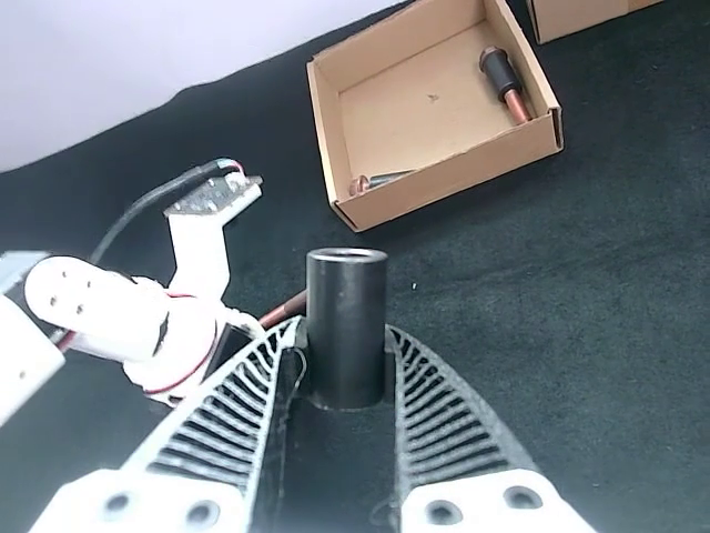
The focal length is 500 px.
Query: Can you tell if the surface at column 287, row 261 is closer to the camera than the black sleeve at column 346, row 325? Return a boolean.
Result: false
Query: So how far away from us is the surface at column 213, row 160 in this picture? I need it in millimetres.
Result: 483 millimetres
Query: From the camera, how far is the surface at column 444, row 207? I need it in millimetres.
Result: 356 millimetres
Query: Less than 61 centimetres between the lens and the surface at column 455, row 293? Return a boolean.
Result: true
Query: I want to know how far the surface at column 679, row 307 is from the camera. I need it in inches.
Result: 10.2 inches
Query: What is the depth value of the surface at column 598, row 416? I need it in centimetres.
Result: 25.4 centimetres
